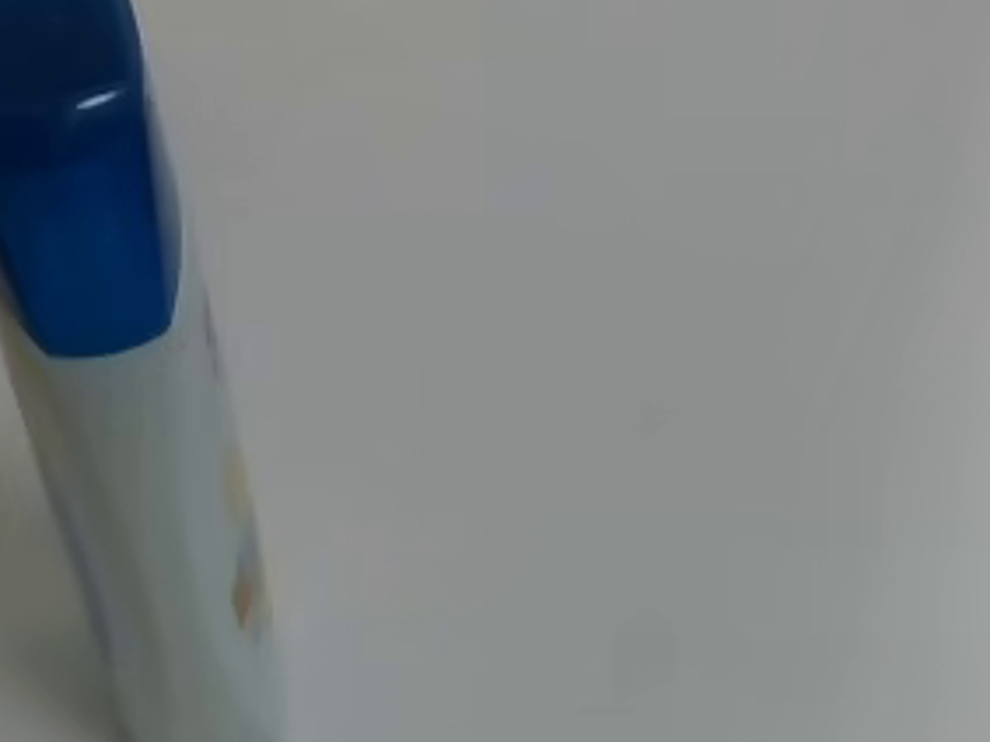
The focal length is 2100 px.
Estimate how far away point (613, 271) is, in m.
0.510
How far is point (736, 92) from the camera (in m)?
0.548
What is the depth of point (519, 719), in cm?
43.3
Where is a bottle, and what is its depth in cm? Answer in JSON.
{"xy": [103, 358], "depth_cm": 32.2}
